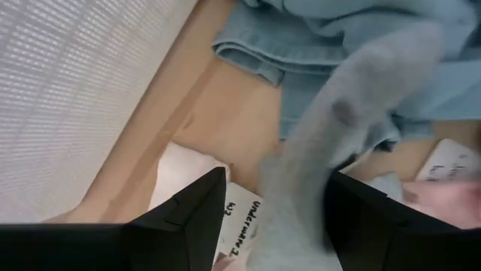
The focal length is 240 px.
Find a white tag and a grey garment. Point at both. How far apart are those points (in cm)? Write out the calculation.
White tag: at (453, 162), depth: about 18.2 cm
Grey garment: at (288, 38), depth: about 19.6 cm
Offset in the image plane: about 15.8 cm
Depth offset = 19.6 - 18.2 = 1.4 cm
Total distance = sqrt(offset in the image plane^2 + depth offset^2) = sqrt(15.8^2 + 1.4^2) = 15.9 cm
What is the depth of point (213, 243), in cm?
8.7
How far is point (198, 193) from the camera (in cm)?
7.7
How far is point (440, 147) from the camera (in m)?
0.185
